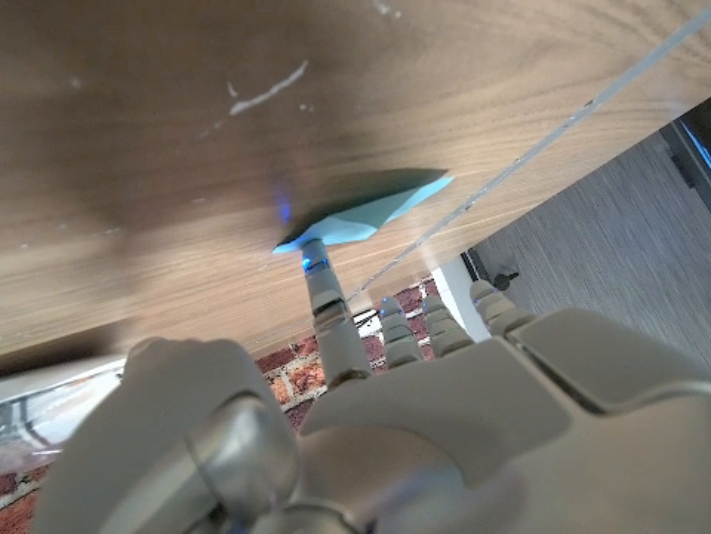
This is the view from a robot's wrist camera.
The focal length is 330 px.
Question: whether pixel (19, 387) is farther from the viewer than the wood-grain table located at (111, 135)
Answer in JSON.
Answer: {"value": true}

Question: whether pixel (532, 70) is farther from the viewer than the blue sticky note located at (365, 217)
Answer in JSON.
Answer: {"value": false}

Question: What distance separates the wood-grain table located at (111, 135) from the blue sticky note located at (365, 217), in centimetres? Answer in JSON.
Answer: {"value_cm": 12.4}

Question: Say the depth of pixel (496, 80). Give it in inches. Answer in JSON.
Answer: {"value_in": 4.8}

